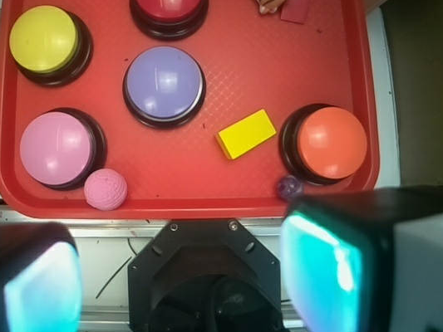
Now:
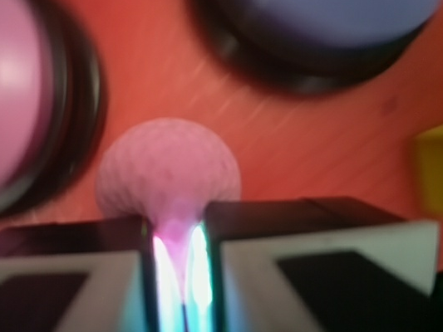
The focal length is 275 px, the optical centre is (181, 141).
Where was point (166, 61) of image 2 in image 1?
[124, 124]
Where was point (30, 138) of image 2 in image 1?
[89, 156]
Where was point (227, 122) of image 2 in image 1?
[147, 141]
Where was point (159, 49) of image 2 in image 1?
[121, 120]
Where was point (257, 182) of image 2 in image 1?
[161, 159]
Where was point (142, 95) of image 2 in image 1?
[117, 137]
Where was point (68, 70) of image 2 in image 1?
[94, 135]
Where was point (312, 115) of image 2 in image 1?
[176, 133]
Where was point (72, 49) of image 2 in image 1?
[94, 129]
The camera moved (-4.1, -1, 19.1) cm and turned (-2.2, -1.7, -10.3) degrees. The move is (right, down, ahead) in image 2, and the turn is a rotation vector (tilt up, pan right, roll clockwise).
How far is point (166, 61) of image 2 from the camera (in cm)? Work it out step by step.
Match in image 1: (124, 124)
Lens distortion: small
Corrected for the turn = (124, 124) rotated by (2.2, 1.7, 10.3) degrees = (137, 104)
Parallax in y = 104 - 61 = 43 px
Pixels from centre = 104 - 141 = -37 px
Depth = (focal length × move down - pixels from centre × move ahead) / parallax = (275 × (-1) - (-37) × 19.1) / 43 = (-275 - (-706.7)) / 43 = 431.7 / 43 = 10.0 cm
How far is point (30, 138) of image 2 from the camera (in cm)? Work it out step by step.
Match in image 1: (89, 156)
Lens distortion: small
Corrected for the turn = (89, 156) rotated by (2.2, 1.7, 10.3) degrees = (98, 130)
Parallax in x = 98 - 30 = 68 px
Pixels from centre = 98 - 181 = -83 px
Depth = (focal length × move right - pixels from centre × move ahead) / parallax = (275 × (-4.1) - (-83) × 19.1) / 68 = (-1127.5 - (-1585.3)) / 68 = 457.8 / 68 = 6.7 cm
